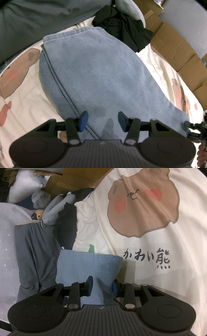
| nearer of the cream bear-printed bedsheet near (149, 245) and the surface at (130, 227) | the cream bear-printed bedsheet near (149, 245) |
| nearer of the surface at (43, 208) and the surface at (106, 237) | the surface at (106, 237) |
| estimated depth of the surface at (151, 186) | 12.9 cm |
| depth at the surface at (170, 209) | 10.0 cm |
| straight-line distance the cream bear-printed bedsheet near (149, 245) to the surface at (106, 237) | 12.4 cm |
